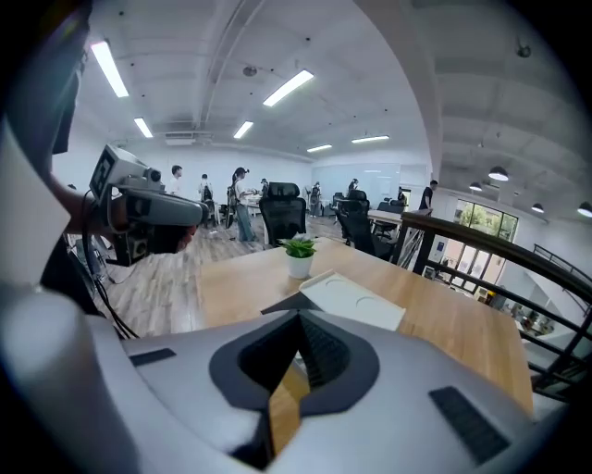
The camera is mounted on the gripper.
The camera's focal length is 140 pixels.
<question>Compare the spot at pixel (337, 146) with the point @ (353, 297): which one is closer to the camera?</question>
<answer>point @ (353, 297)</answer>
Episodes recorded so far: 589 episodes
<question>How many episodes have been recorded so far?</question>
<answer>589 episodes</answer>
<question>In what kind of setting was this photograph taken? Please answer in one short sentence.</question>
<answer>The photograph was taken in a large indoor workspace resembling an open-plan office.</answer>
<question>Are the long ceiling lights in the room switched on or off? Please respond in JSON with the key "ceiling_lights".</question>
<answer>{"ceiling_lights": "on"}</answer>
<question>Find the depth of the spot at pixel (269, 112). In meters, please.</question>
<answer>3.3</answer>
<question>Checking: how far is the spot at pixel (273, 183) from my camera right now in meters?</question>
<answer>1.3</answer>
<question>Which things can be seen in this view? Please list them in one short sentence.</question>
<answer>The view includes a small potted plant, a pale flat tray-like object, a wooden table, black office chairs, a dark railing, several people and parts of a gripper.</answer>
<question>Looking at this photo, is the spot at pixel (293, 145) farther from the camera than the spot at pixel (379, 144)? (Y/N)</question>
<answer>Y</answer>
